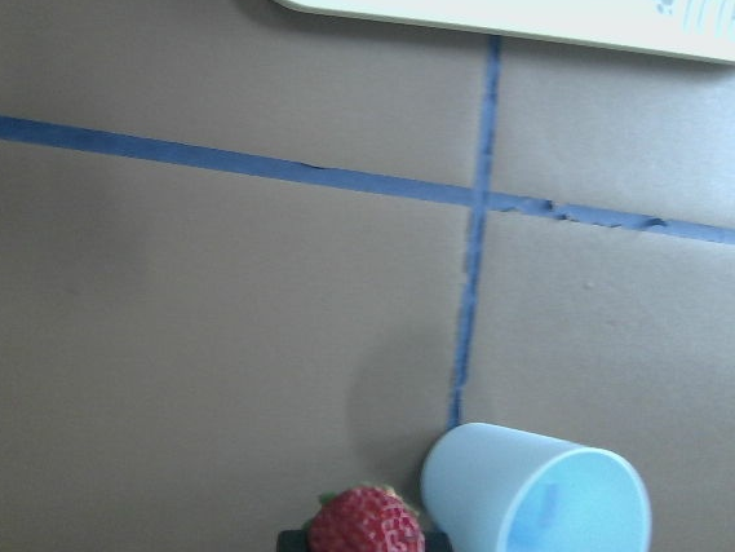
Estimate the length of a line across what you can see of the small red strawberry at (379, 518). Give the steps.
Physical span: about 2.8 cm
Edge pixels: (313, 518), (416, 518)
Span in pixels = 416 - 313 = 103 px
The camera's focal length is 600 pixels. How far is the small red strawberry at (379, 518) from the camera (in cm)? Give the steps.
Depth = focal length * physical span / span in pixels = 600 * 2.8 / 103 = 16.3 cm
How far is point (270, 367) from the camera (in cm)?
29.1
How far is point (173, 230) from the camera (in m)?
0.28
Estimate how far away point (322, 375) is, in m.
0.30
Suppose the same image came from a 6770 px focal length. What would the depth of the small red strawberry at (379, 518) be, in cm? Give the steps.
Depth = focal length * physical span / span in pixels = 6770 * 2.8 / 103 = 184.0 cm
